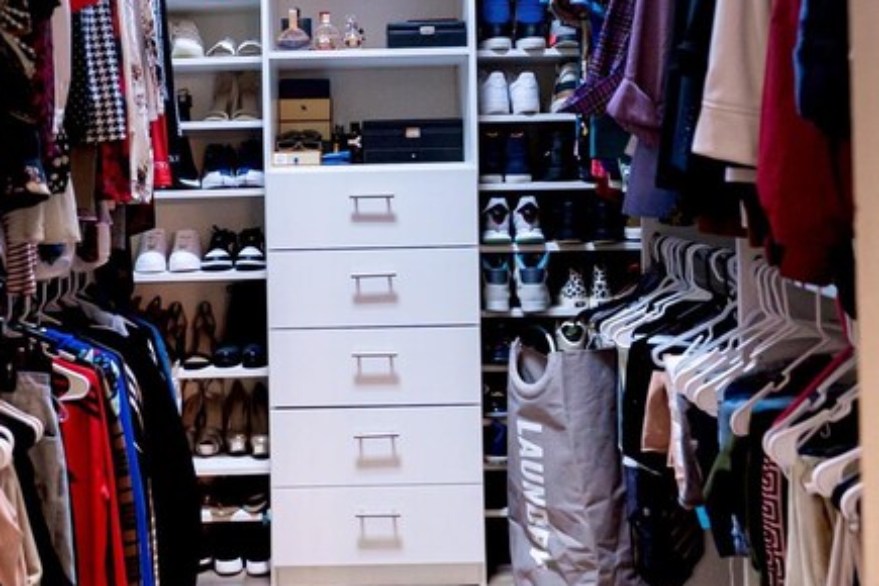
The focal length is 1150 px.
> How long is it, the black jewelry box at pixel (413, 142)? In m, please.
0.29 metres
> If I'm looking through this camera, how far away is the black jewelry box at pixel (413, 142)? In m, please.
3.25 metres
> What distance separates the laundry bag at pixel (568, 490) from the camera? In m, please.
2.95 metres
